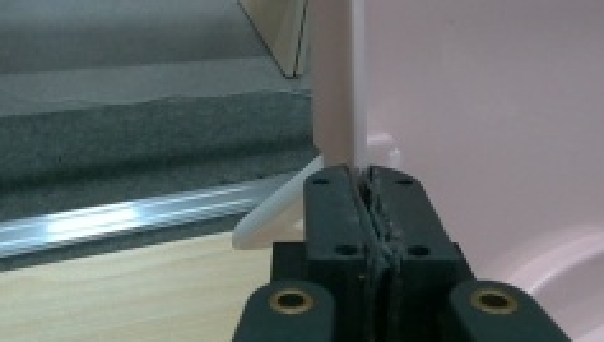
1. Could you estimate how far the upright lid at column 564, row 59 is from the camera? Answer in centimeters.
20.0 centimeters
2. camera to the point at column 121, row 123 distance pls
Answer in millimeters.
1434 millimeters
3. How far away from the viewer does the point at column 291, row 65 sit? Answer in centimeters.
168.7 centimeters
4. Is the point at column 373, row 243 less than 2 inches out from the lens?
no
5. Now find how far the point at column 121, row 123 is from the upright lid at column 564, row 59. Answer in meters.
1.359 meters
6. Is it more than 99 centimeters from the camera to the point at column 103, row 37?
yes
